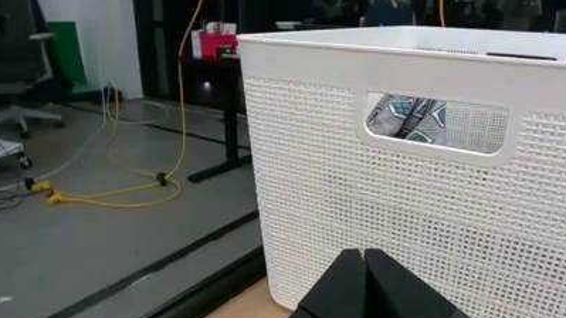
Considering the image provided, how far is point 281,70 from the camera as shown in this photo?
26.4 cm

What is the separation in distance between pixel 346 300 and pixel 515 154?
6.44 inches

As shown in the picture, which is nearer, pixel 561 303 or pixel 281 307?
pixel 561 303

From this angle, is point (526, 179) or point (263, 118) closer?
point (526, 179)

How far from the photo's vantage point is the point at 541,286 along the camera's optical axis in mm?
215

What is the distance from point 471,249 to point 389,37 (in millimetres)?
267

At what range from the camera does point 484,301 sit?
0.235 metres

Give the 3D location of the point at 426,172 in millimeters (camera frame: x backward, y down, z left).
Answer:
(-233, 7, -74)

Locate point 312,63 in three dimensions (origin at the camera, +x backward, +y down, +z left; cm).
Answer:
(-25.0, -5.1, -1.7)

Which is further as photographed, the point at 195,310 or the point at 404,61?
the point at 195,310

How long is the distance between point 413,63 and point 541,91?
58 millimetres

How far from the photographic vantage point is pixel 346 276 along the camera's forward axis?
0.087 m

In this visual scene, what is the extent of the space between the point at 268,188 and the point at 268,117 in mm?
49

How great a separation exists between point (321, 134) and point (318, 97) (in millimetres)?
21

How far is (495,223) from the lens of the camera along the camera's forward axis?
0.722 ft

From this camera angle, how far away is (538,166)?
201 mm

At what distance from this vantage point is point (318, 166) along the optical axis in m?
0.271

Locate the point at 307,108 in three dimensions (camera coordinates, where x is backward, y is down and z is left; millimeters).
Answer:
(-262, -28, -14)

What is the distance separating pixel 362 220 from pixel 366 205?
0.036 ft

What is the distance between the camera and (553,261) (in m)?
0.209

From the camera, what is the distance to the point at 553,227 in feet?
0.673
